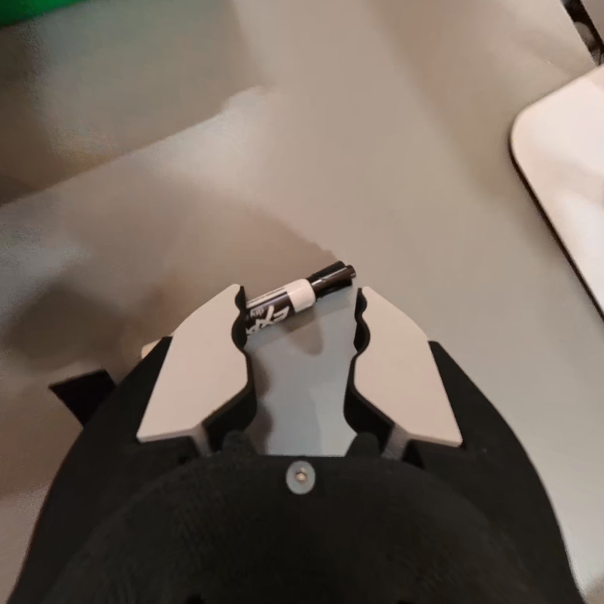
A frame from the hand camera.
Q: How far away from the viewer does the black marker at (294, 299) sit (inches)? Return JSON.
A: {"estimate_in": 5.5}
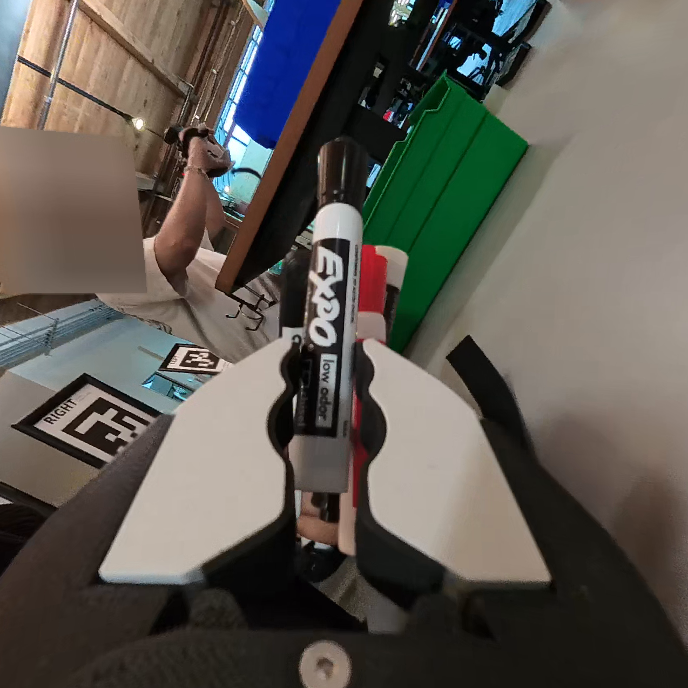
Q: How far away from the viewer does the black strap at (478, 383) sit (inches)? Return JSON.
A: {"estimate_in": 10.4}
